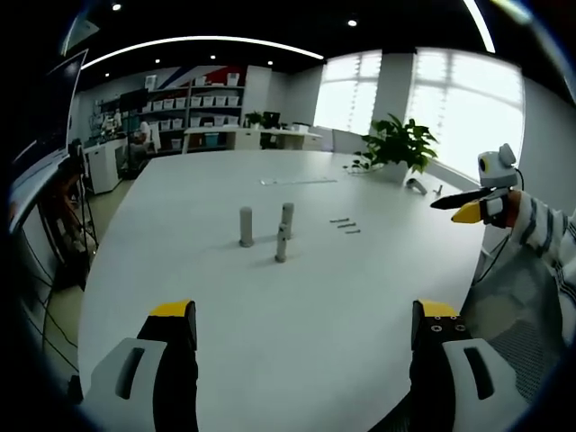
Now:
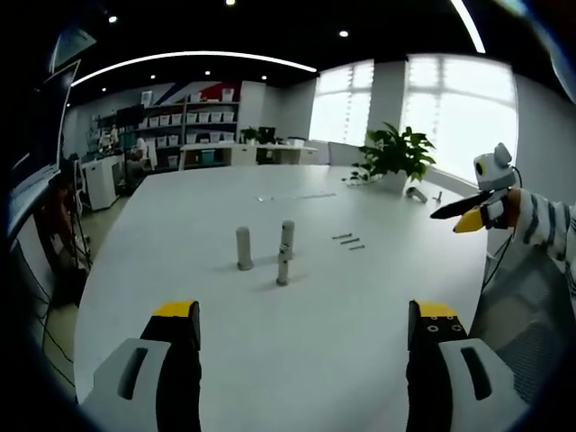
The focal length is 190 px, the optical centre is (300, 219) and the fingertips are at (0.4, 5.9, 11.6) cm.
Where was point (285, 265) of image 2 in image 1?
[284, 243]
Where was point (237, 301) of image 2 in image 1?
[237, 275]
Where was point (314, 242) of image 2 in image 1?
[313, 224]
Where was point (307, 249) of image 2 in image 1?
[305, 230]
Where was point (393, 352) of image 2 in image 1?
[388, 341]
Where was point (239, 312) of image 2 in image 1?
[239, 286]
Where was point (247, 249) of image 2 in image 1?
[249, 228]
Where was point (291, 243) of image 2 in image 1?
[290, 224]
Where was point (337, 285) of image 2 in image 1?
[332, 265]
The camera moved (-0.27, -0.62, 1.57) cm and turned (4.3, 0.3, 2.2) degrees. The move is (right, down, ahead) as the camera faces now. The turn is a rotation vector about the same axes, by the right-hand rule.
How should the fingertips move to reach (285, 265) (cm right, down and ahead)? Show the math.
Match in image 1: (284, 243)
Lens distortion: small
Without the rotation = (284, 243) rotated by (-4.3, -0.3, -2.2) degrees = (284, 258)
Shift in y = 258 − 265 = -7 px, too small to triangulate
Depth by eye ≈ 24.8 cm
Right of the camera = (x − centre x) × depth ÷ focal length = (285 − 300) × 24.8 ÷ 190 = -2.0 cm
Down from the camera = (y − centre y) × depth ÷ focal length = (265 − 219) × 24.8 ÷ 190 = 6.0 cm
From the fingertips = (right, down, depth) − fingertips = (-2.0, 6.0, 24.8) − (0.4, 5.9, 11.6) = (-2.4, 0.1, 13.2) cm
Would closing now pinch that exact spot? no
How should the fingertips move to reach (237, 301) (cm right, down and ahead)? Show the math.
Match in image 1: (237, 275)
Lens distortion: too large to triangulate
Depth by eye ≈ 22.2 cm
Right of the camera ≈ -8.3 cm
Down from the camera ≈ 10.6 cm
From the fingertips = (right, down, depth) − fingertips = (-8.3, 10.6, 22.2) − (0.4, 5.9, 11.6) = (-8.7, 4.7, 10.6) cm
Would closing now pinch that exact spot? no
